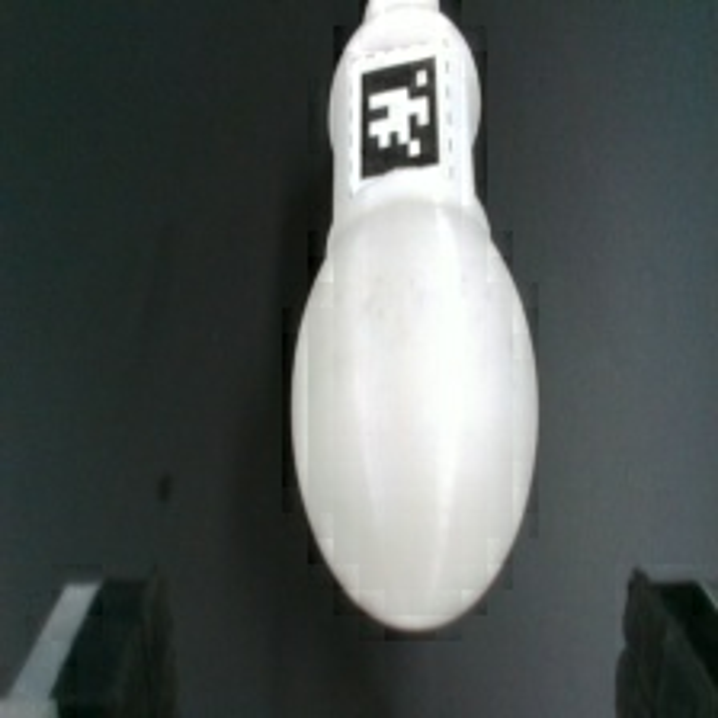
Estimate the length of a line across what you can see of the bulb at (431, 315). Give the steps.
True span ≈ 5.1 cm
Edges: (302, 315), (524, 315)
Span in pixels = 524 − 302 = 222 px
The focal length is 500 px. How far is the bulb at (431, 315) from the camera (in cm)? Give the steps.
Depth = focal length × true span / span in pixels = 500 × 5.1 / 222 = 11.5 cm
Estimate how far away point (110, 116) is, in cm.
17.5
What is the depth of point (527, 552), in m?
0.152
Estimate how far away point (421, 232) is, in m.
0.113
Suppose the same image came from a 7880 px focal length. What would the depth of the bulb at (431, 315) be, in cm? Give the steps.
Depth = focal length × true span / span in pixels = 7880 × 5.1 / 222 = 181.0 cm
